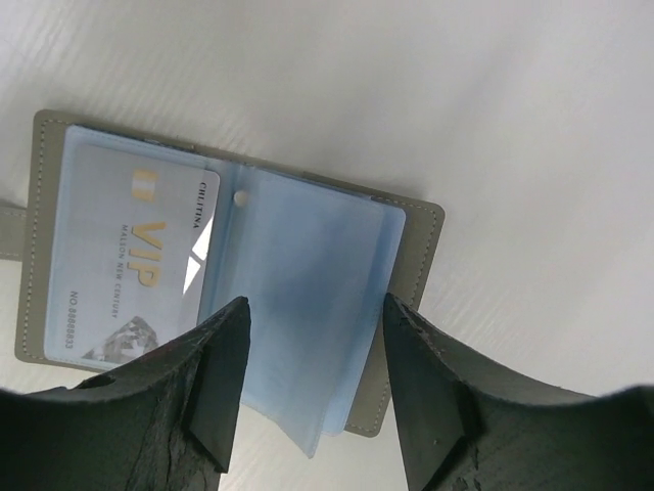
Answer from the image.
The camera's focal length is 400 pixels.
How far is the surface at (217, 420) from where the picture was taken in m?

0.099 meters

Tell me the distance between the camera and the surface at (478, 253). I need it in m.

0.179 meters

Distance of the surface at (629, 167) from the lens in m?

0.176 meters

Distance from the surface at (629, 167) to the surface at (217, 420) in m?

0.196 meters

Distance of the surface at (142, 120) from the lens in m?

0.155 meters

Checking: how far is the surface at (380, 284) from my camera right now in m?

0.149 meters

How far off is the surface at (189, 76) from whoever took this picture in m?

0.153 meters

